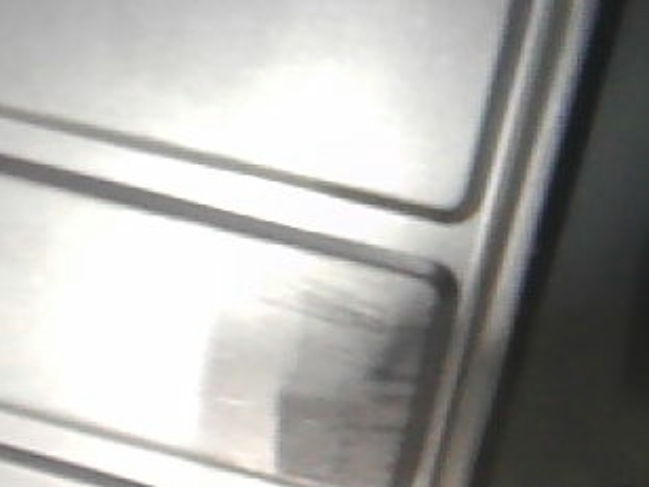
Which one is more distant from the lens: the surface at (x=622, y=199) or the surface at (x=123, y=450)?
surface at (x=123, y=450)
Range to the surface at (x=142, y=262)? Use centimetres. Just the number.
15.2
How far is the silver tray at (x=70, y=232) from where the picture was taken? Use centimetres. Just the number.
15.4
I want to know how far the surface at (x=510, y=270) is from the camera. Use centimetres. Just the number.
13.9
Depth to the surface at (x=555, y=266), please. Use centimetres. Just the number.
13.9
